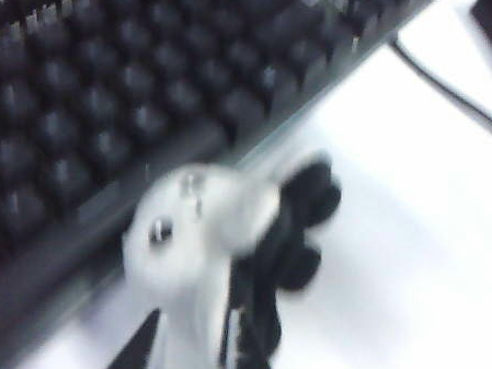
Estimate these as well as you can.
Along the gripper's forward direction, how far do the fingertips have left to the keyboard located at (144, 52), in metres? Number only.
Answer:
0.143
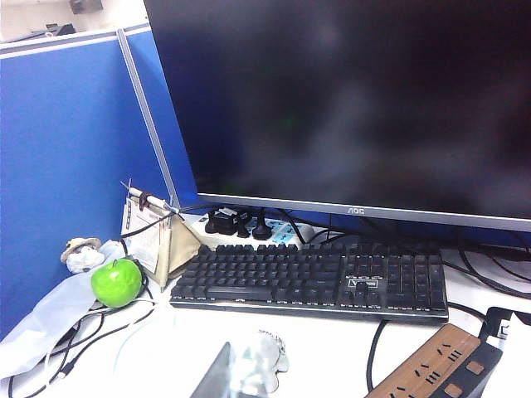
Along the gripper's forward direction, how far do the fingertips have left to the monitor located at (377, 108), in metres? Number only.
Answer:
0.393
